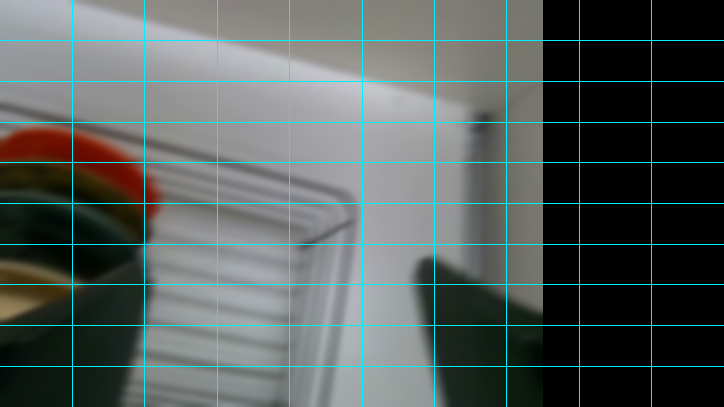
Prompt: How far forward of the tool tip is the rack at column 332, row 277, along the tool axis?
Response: about 21.6 cm

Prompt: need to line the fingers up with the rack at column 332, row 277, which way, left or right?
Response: right

